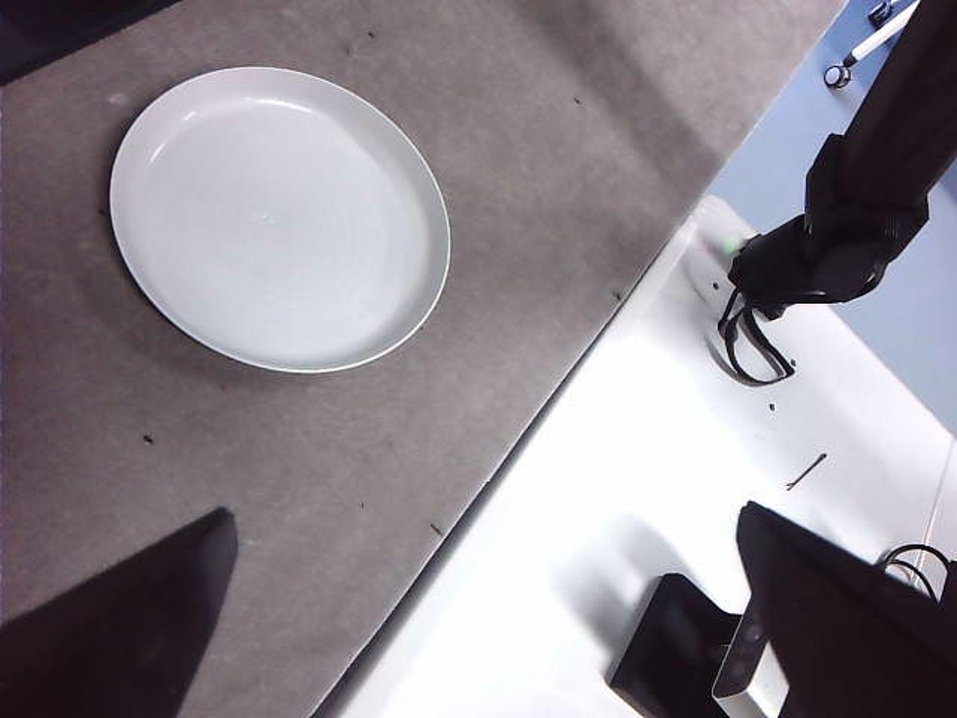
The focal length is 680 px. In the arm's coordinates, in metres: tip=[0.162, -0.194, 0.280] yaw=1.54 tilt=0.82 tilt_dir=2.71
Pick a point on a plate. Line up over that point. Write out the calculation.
Plate: pixel (280, 216)
Going straight down, the gripper lands at: (292, 596)
Offset right in the picture ~ -0.032 m
Offset up in the picture ~ 0.208 m
Picture right, in the arm's axes = (cos(yaw), sin(yaw)) = (cos(1.54), sin(1.54)) = (0.031, 1.000)
Picture up, in the arm's axes = (-sin(yaw), cos(yaw)) = (-1.000, 0.031)
Move = offset right * picture right + offset up * picture up = -0.032 * (0.031, 1.000) + 0.208 * (-1.000, 0.031) = (-0.209, -0.026) m
New position = tip + move = (0.162, -0.194) + (-0.209, -0.026) = (-0.047, -0.220) m
Distance to move = sqrt((-0.209)**2 + (-0.026)**2) = 0.211 m
Lined up already (within 0.02 m)? 0.211 >= 0.02, so no
